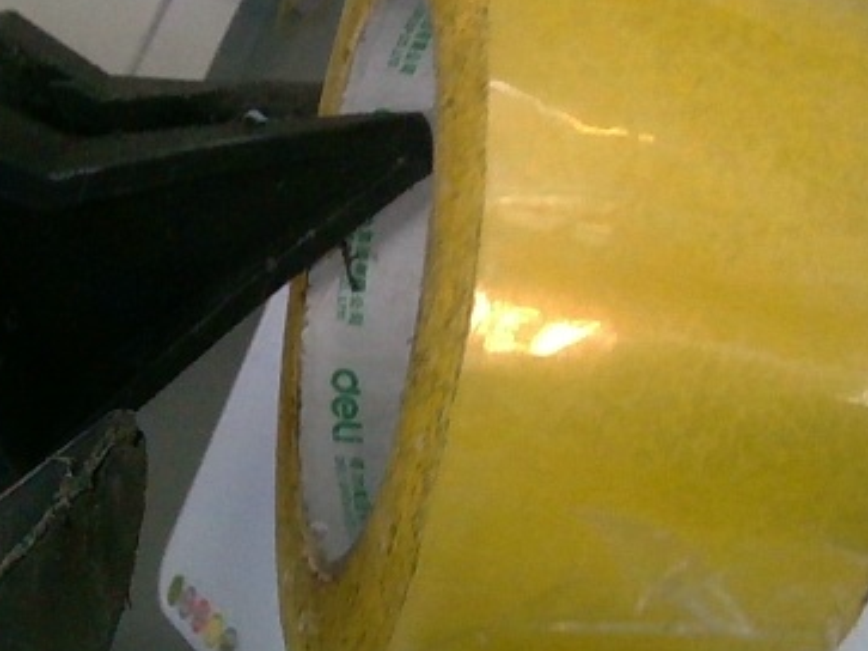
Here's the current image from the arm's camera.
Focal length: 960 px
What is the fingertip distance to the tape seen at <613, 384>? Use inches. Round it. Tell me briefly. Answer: From the end effector fingertips to the tape seen at <613, 384> it is 1 in.
